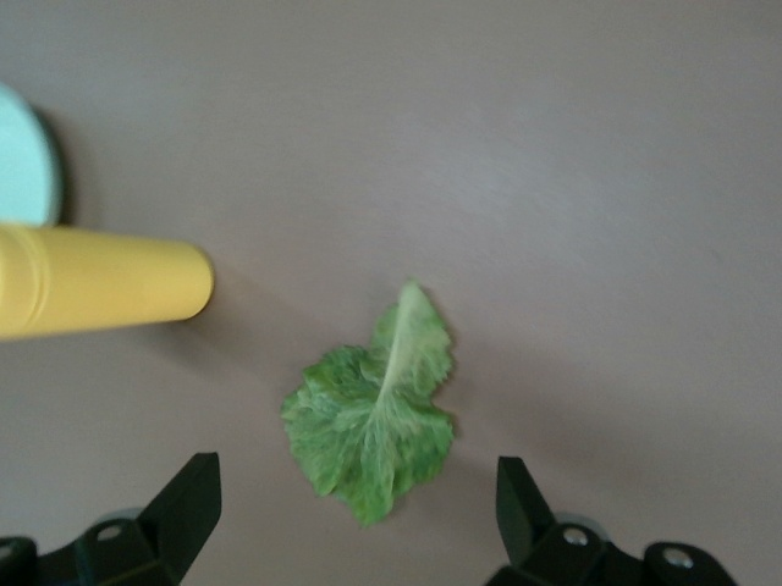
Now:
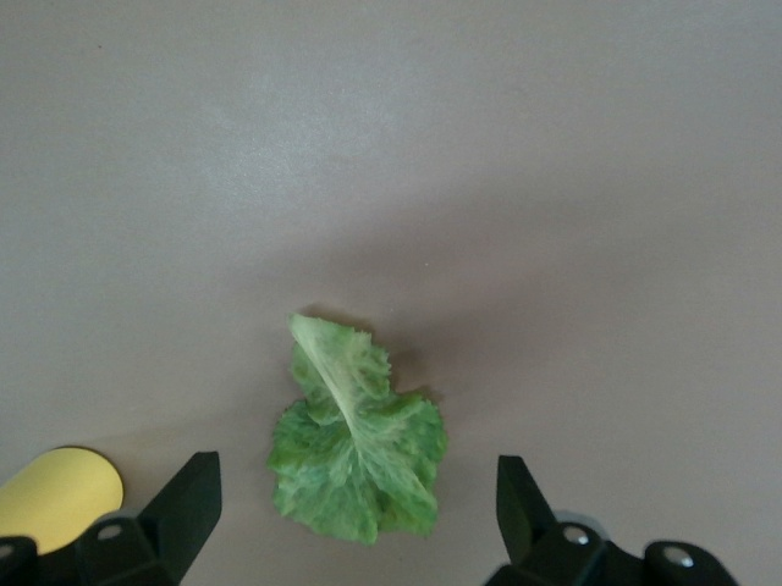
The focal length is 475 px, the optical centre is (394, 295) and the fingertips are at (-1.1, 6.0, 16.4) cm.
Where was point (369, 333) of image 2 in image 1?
[450, 340]
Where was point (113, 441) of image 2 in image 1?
[226, 270]
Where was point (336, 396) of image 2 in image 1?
[390, 363]
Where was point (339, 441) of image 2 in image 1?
[363, 399]
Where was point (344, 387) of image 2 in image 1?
[401, 362]
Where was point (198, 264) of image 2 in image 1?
[377, 199]
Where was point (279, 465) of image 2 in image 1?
[310, 377]
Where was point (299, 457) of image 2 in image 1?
[328, 385]
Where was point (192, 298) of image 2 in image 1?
[353, 219]
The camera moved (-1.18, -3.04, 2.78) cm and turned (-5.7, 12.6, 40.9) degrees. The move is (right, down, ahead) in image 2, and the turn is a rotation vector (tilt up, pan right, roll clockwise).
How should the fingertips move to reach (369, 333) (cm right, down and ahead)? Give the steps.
Match in image 1: (450, 340)
Lens distortion: small
With the camera's turn undone = (450, 340) rotated by (5.7, -12.6, -40.9) degrees = (353, 285)
Parallax in y = 285 - 333 = -48 px
Pixels from centre = 285 - 295 = -10 px
Depth = (focal length * move down - pixels from centre * move ahead) / parallax = (475 * (-3.04) - (-10) * 2.78) / (-48) = (-1444 - (-27.8)) / (-48) = -1416.2 / (-48) = 29.5 cm
Right of the camera = (x - centre x) * depth / focal length = (369 - 394) * 29.5 / 475 = -1.6 cm
Down from the camera = (y - centre y) * depth / focal length = (333 - 295) * 29.5 / 475 = 2.4 cm
From the fingertips = (right, down, depth) - fingertips = (-1.6, 2.4, 29.5) - (-1.1, 6.0, 16.4) = (-0.5, -3.6, 13.1) cm
Is that point where the fingertips would close? no
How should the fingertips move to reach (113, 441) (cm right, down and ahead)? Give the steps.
Match in image 1: (226, 270)
Lens distortion: small
With the camera's turn undone = (226, 270) rotated by (5.7, -12.6, -40.9) degrees = (118, 388)
Parallax in y = 388 - 441 = -53 px
Pixels from centre = 388 - 295 = 93 px
Depth = (focal length * move down - pixels from centre * move ahead) / parallax = (475 * (-3.04) - 93 * 2.78) / (-53) = (-1444 - 258.54) / (-53) = -1702.54 / (-53) = 32.1 cm
Right of the camera ≈ -19.3 cm
Down from the camera ≈ 10.0 cm
From the fingertips = (right, down, depth) - fingertips = (-19.3, 10.0, 32.1) - (-1.1, 6.0, 16.4) = (-18.2, 4.0, 15.7) cm
Is that point where the fingertips would close? no
